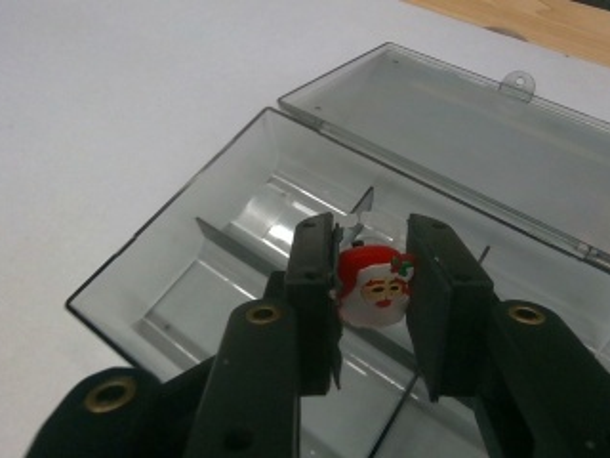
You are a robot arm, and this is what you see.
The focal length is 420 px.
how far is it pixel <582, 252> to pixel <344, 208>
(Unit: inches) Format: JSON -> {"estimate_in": 4.3}
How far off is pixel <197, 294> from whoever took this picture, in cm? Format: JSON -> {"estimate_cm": 20.1}
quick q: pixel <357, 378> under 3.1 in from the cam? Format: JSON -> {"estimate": false}
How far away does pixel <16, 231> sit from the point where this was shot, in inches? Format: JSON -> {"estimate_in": 9.2}
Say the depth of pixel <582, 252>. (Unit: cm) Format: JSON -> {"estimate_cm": 14.8}
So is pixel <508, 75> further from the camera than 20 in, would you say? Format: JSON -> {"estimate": false}
